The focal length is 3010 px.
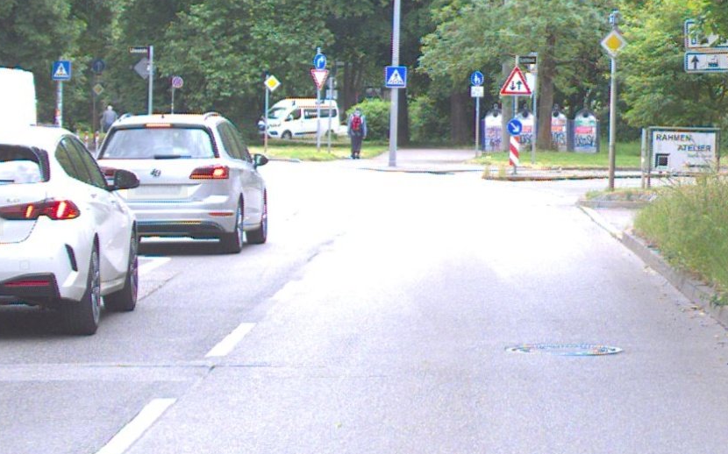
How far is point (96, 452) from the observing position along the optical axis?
1387 cm

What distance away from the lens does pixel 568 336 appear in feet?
70.4

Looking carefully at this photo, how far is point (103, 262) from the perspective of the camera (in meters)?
20.4

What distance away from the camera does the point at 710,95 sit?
56.1 metres

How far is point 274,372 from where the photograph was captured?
18.2 metres

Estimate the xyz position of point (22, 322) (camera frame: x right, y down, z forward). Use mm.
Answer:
(-2258, 625, 20037)

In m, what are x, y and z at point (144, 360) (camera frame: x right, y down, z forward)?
(-1.37, 0.83, 18.87)

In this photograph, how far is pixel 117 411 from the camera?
52.3ft

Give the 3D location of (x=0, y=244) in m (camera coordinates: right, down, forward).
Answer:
(-2.41, 0.11, 20.11)

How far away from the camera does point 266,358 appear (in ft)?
62.1

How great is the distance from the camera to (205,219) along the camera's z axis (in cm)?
3306

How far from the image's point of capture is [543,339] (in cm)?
2089
